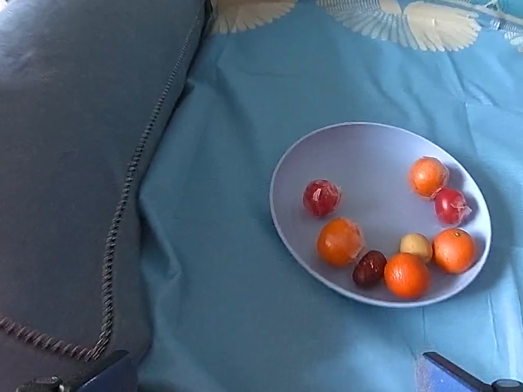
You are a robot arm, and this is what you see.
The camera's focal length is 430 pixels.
Prompt: If this photo were printed on thin paper and viewed from the printed side, on which side would the plate at (369, 160) be: left or right?
Response: right

Prompt: Facing the lens head-on, would the fruit at (340, 243) be off to your left or right?
Response: left

